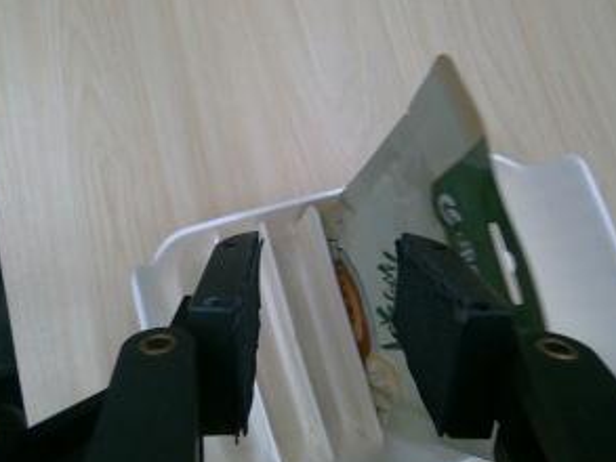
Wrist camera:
### What is the depth value of the point at (97, 169)? Measure in inches. No need to be exact. Format: JSON
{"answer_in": 11}

### At which pixel can you see any tray wall, and how far away, in inches? Format: JSON
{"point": [596, 257], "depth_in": 10}

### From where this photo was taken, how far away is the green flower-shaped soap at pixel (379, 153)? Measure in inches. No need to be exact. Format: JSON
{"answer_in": null}

